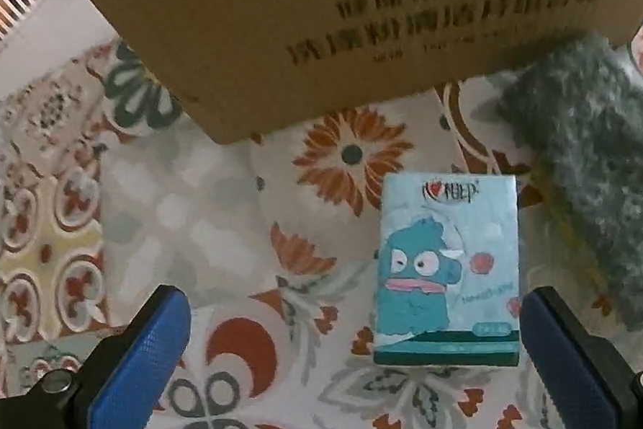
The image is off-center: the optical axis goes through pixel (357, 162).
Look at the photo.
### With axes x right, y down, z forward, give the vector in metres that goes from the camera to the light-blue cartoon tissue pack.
(0.032, 0.034, 0.151)

